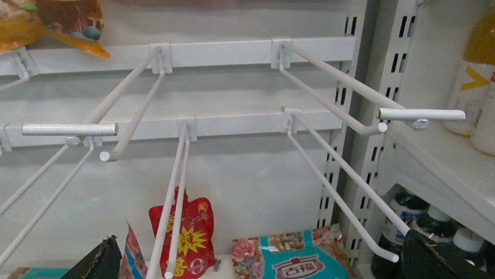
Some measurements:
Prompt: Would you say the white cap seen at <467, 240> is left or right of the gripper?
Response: right

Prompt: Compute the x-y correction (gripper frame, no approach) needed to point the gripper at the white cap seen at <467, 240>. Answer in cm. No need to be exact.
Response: 29 cm right, 22 cm down

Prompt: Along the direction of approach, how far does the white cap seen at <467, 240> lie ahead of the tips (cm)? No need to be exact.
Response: 25 cm

